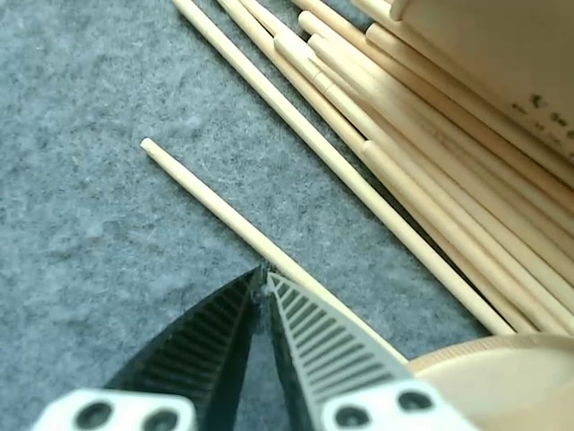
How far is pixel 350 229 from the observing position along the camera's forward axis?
0.136 metres

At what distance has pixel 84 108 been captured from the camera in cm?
14.5

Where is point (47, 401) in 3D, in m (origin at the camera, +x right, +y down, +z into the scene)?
(-0.081, 0.063, 0.136)

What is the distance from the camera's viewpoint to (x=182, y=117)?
143 mm

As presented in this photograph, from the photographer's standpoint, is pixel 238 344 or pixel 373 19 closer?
pixel 238 344

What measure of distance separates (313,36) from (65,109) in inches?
3.61

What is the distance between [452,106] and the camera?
131 millimetres

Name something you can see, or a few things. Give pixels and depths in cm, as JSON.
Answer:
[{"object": "single chopstick", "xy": [220, 211], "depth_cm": 13.6}]

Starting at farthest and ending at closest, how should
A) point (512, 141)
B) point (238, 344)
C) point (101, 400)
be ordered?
point (512, 141) → point (238, 344) → point (101, 400)

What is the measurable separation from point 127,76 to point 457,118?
0.114 meters

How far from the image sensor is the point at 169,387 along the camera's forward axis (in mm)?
80

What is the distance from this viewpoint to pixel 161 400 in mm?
72

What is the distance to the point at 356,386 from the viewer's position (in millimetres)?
79

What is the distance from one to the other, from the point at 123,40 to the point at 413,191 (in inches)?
4.56

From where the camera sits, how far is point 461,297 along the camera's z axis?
5.01 inches

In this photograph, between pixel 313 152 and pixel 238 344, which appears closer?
pixel 238 344

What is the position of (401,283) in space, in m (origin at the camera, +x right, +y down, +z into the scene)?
(0.037, 0.023, 0.133)

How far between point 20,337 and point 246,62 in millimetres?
122
